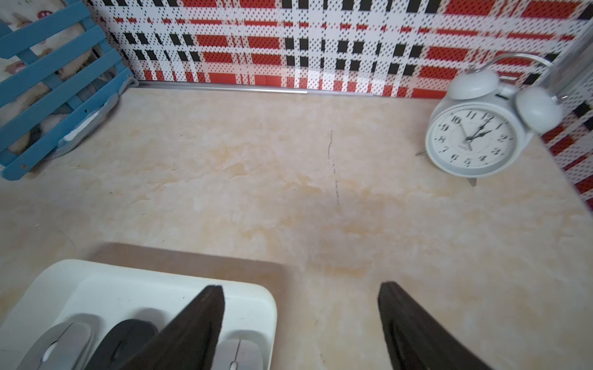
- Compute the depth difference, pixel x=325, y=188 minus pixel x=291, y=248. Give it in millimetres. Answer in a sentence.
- Relative to the camera, pixel x=325, y=188 is deeper than pixel x=291, y=248 by 48 millimeters.
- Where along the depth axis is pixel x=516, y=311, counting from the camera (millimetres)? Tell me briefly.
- The depth at pixel x=516, y=311 is 232 millimeters.
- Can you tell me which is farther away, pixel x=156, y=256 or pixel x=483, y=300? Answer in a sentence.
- From the camera's viewpoint, the farther of pixel x=156, y=256 and pixel x=483, y=300 is pixel x=156, y=256.
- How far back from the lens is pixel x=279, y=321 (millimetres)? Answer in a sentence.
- From the look of it, pixel x=279, y=321 is 234 millimeters from the camera.
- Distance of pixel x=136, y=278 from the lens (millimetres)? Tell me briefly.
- The z-distance from the camera to pixel x=136, y=278 is 257 millimeters.
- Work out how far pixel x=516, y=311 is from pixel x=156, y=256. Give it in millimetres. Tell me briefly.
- Going straight from pixel x=516, y=311 to pixel x=156, y=256 covers 440 millimeters.
